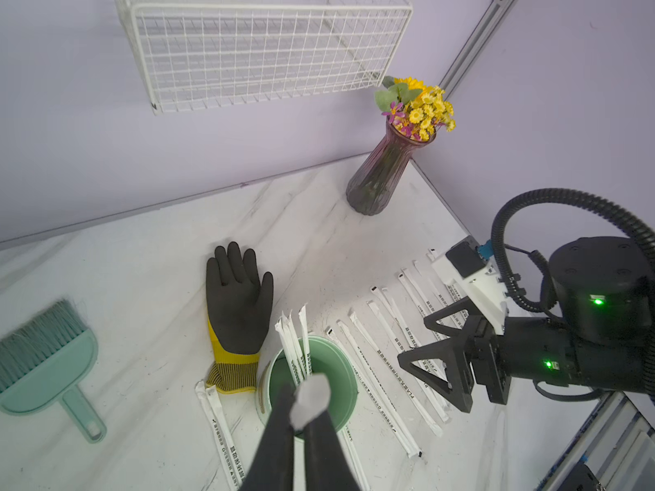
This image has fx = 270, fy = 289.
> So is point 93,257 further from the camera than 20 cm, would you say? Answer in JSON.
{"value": true}
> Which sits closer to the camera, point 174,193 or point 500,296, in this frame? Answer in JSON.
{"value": "point 500,296"}
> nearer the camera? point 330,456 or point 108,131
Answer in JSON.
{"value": "point 330,456"}
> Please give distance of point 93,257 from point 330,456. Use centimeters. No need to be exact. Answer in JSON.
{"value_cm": 55}
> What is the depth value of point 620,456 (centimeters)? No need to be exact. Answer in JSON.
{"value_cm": 58}
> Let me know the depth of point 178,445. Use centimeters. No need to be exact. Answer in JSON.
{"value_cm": 37}
